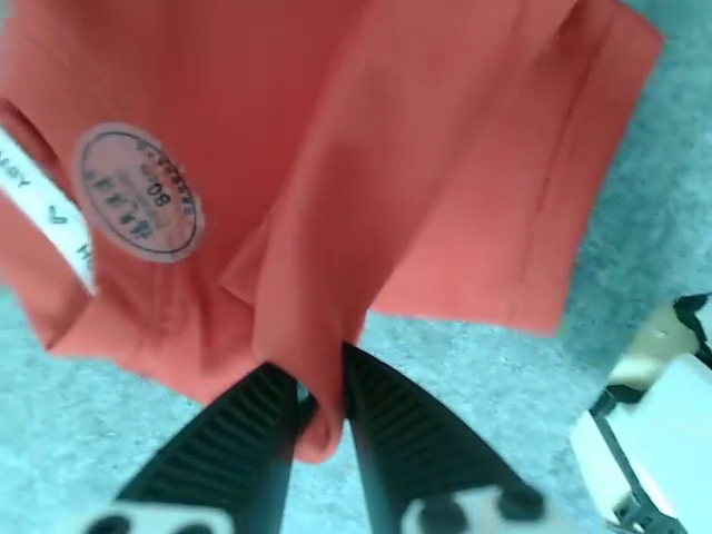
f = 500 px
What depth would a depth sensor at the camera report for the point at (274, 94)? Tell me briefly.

Roughly 14 centimeters.

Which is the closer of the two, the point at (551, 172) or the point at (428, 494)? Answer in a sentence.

The point at (428, 494) is in front.

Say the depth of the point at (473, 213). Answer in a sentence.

It's roughly 16 centimeters from the lens.

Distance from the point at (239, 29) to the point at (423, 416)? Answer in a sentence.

It's about 11 centimeters.

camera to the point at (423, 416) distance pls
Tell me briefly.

Maybe 10 centimeters.

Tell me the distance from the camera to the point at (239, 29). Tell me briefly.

Roughly 14 centimeters from the viewpoint.

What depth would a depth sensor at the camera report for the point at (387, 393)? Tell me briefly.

Roughly 11 centimeters.

